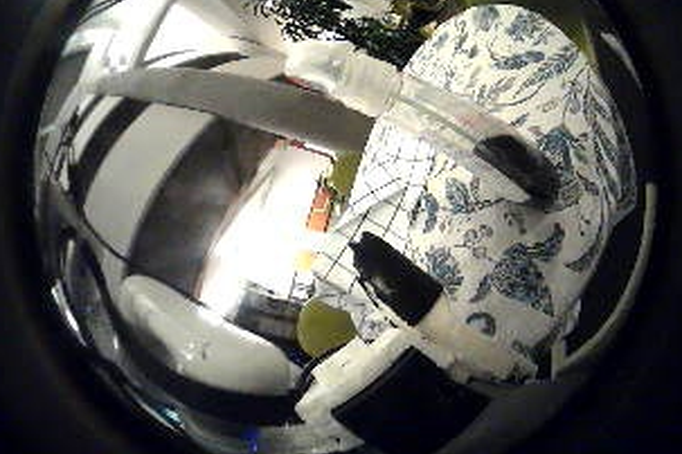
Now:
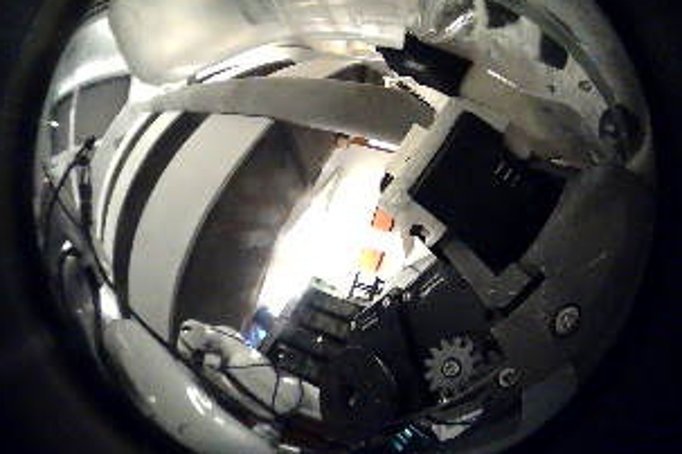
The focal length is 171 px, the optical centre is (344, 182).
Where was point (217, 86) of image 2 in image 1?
[162, 74]
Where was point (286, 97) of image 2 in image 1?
[231, 94]
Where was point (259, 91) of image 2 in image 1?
[205, 85]
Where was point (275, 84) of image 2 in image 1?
[221, 80]
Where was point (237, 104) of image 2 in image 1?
[182, 96]
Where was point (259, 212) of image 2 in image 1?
[196, 212]
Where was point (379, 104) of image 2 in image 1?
[321, 113]
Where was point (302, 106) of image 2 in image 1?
[246, 105]
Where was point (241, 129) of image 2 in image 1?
[186, 120]
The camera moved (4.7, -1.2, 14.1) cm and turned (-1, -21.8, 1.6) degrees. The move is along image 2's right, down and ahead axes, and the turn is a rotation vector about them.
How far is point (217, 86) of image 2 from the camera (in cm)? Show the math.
Same point in image 1: (162, 74)
Lens distortion: too large to triangulate
Estimated depth: about 210.4 cm
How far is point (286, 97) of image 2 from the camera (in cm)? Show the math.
Same point in image 1: (231, 94)
Lens distortion: too large to triangulate
Estimated depth: about 202.2 cm
